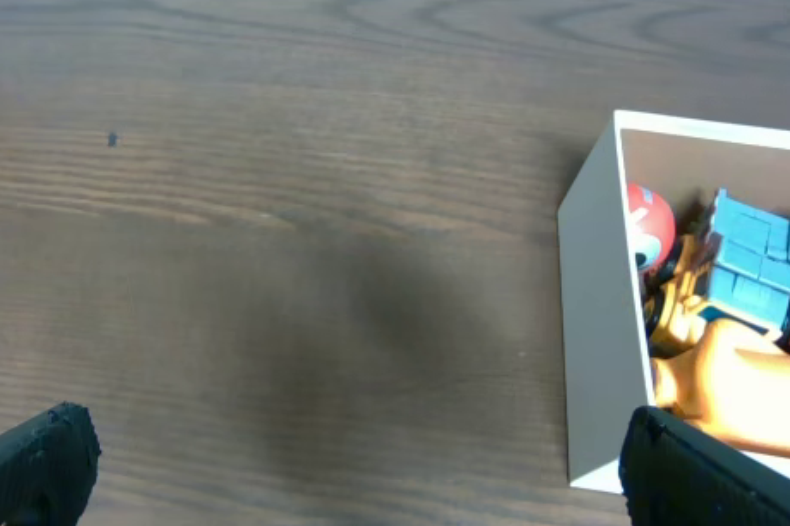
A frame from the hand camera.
Q1. fingertips to the yellow toy at (783, 404), forward component along the tool axis only?
A1. 116 millimeters

Q2. am i left of the yellow toy at (783, 404)
Answer yes or no.
A2. Yes

